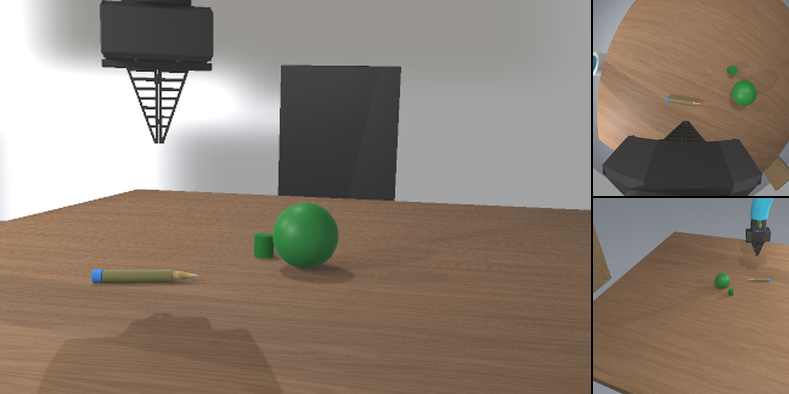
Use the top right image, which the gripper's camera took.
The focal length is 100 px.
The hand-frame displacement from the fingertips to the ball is thirteen centimetres to the right, three centimetres up and six centimetres forward.
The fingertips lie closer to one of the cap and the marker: the marker.
